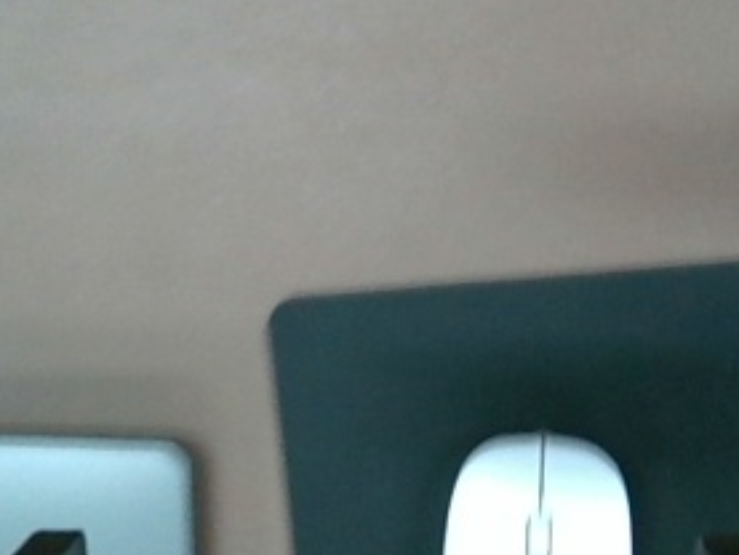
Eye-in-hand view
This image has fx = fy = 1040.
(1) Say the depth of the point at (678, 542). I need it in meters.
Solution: I'd estimate 0.331 m.
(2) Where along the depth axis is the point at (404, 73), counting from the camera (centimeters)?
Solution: About 32.1 cm from the camera.
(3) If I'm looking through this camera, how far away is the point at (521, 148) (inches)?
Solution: Looks like 12.6 in.
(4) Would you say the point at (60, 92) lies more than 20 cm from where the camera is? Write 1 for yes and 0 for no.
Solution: 1
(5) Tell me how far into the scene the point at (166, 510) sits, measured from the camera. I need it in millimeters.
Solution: It's roughly 342 mm from the lens.
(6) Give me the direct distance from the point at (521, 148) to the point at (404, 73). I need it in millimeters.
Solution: Close to 44 mm.
